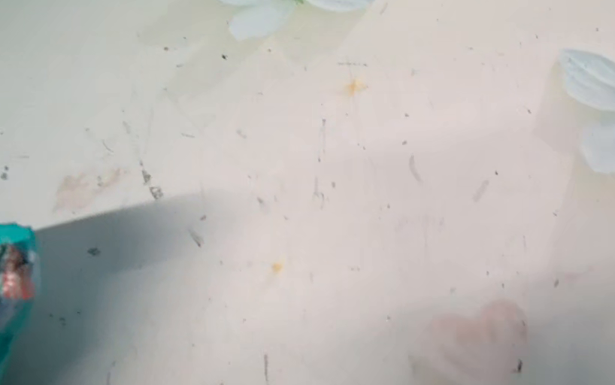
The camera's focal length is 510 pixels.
Camera distance of point (x=180, y=237)? Tell me briefly. -> The camera is 23.8 centimetres from point (x=180, y=237).
which is nearer, point (x=77, y=98) or point (x=566, y=91)
Tell me briefly. -> Going with point (x=566, y=91).
Camera distance of point (x=545, y=360)? Tell me briefly. -> I'd estimate 15.6 centimetres.
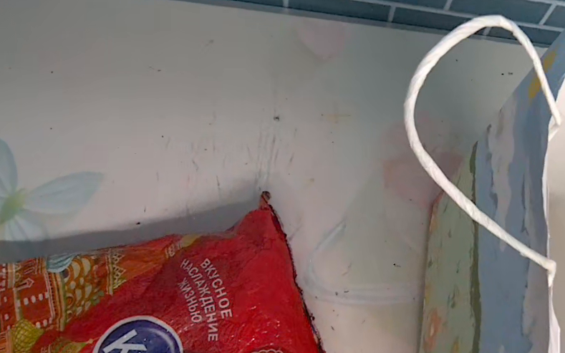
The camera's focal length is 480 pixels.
Camera distance of point (x=359, y=331)? Tell me briefly. -> The camera is 42.6 centimetres from point (x=359, y=331).
which is nearer, point (x=106, y=7) or point (x=354, y=180)
Tell me briefly. -> Going with point (x=354, y=180).
Camera distance of point (x=248, y=54)? Tell me briefly. -> I'd estimate 53.9 centimetres.
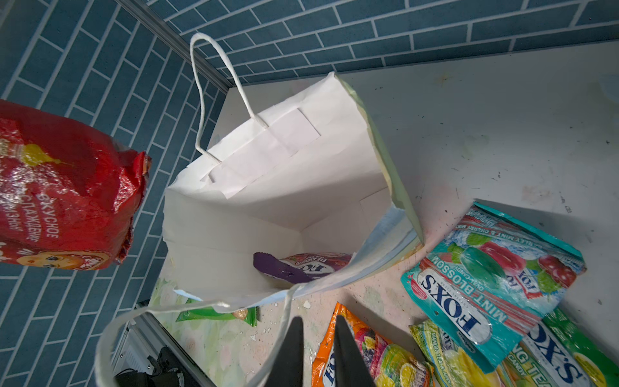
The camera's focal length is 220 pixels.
Camera distance of point (x=443, y=292)? Tell me briefly. -> The camera is 28.5 centimetres from point (x=443, y=292).
which is nearer, point (x=121, y=87) or point (x=531, y=71)
Tell me briefly. -> Going with point (x=531, y=71).
Camera distance of point (x=480, y=220)? Tell me briefly. -> I'd estimate 29.5 centimetres.
